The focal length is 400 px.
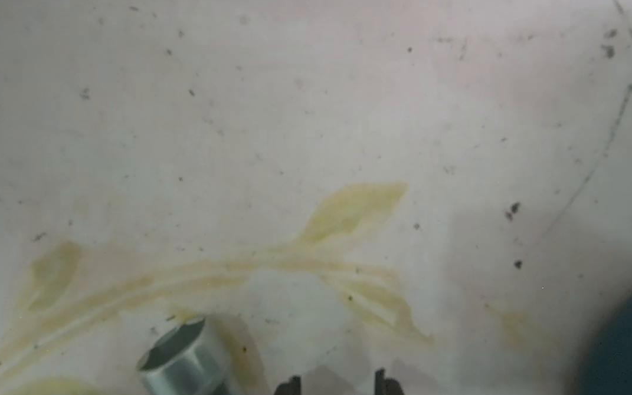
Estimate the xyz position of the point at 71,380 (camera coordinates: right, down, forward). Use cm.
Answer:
(-6.1, 4.3, 10.5)

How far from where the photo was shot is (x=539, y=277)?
106 millimetres

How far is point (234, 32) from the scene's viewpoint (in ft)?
0.316

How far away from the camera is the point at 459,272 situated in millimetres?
105

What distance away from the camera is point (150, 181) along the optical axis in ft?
0.328

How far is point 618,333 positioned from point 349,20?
10.0 centimetres

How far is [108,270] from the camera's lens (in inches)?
4.02

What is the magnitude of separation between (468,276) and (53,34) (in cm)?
11.7

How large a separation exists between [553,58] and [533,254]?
0.160ft

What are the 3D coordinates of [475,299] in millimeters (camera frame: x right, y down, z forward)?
(43, 25, 106)

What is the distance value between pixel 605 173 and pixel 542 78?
3.0 cm

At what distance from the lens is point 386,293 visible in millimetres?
105

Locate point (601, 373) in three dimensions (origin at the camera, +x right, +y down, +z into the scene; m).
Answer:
(0.071, 0.041, 0.097)

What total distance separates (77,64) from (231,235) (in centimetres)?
5.2

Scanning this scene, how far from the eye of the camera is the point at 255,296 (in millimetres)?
104

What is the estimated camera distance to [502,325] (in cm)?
10.7

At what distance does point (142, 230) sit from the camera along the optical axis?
10.1 cm
